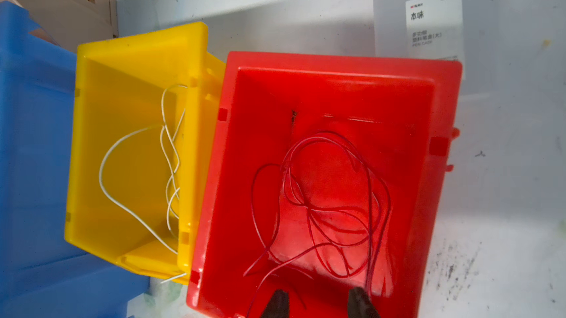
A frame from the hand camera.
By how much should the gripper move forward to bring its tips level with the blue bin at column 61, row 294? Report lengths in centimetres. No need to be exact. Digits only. 5
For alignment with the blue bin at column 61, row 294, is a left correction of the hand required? yes
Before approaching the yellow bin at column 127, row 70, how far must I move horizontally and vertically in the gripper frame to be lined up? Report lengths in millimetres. 156 to the left, 75 up
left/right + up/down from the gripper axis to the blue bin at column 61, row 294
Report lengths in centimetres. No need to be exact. 19 to the left, 7 down
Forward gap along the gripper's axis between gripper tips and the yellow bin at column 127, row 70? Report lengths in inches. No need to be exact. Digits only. 5
